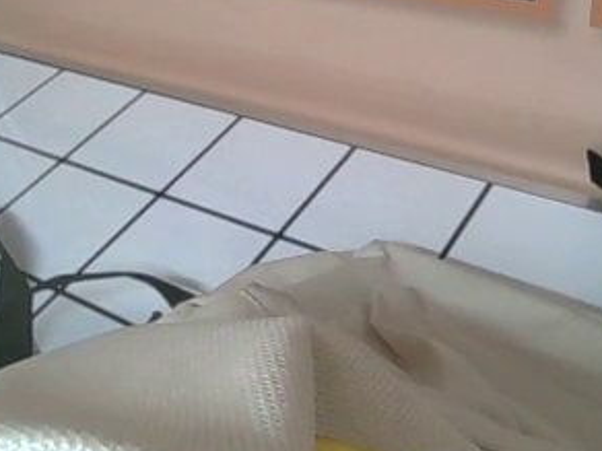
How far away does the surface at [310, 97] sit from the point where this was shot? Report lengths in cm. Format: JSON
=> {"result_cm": 61.6}
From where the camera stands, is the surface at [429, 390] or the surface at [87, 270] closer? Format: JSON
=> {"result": "surface at [429, 390]"}
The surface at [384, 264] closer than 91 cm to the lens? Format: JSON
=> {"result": true}
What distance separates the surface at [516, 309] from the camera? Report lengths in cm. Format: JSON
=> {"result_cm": 42.8}
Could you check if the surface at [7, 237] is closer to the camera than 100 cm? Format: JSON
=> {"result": true}
